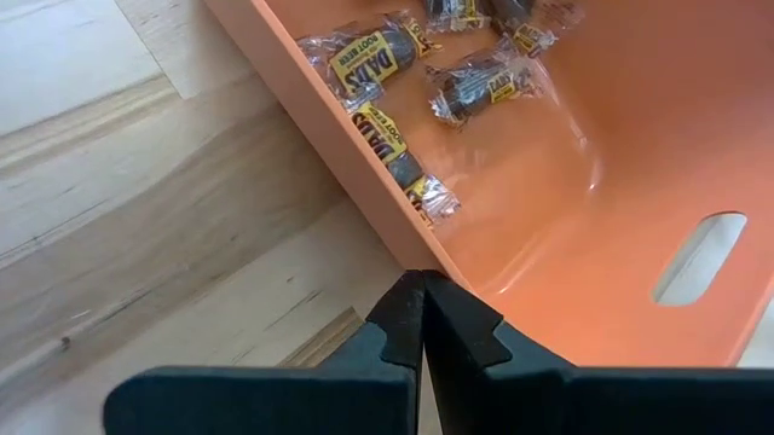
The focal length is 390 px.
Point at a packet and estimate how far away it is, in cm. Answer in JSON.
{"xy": [490, 79], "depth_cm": 17.4}
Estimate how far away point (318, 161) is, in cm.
14.7
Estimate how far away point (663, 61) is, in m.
0.177
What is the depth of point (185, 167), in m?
0.129
